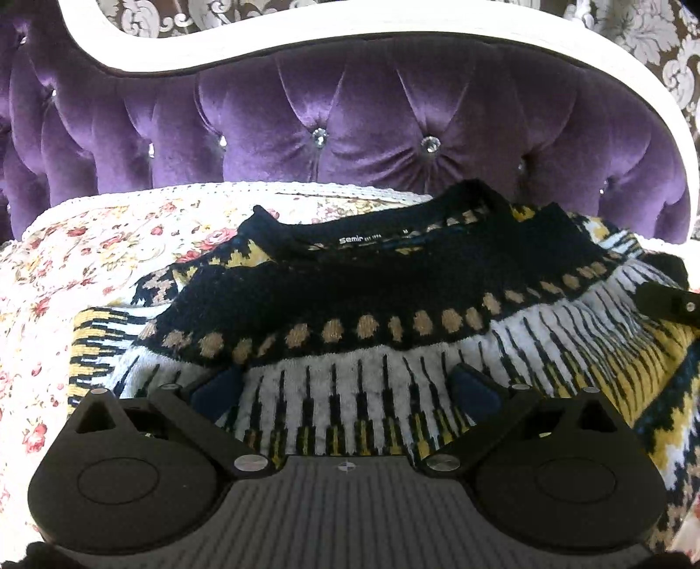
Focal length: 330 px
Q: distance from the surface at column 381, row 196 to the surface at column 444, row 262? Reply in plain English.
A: About 98 millimeters, straight-line.
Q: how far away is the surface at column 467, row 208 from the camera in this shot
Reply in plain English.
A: Depth: 231 millimeters.
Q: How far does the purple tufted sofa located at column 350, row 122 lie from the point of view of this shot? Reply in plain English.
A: 237 millimeters from the camera.
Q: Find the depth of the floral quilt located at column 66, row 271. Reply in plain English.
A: 201 millimeters, roughly.
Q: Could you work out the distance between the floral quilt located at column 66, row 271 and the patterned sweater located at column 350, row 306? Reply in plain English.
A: Roughly 247 millimeters.
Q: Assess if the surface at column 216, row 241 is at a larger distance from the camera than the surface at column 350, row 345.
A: Yes
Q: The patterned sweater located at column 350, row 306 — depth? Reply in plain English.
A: It's about 148 millimeters away.
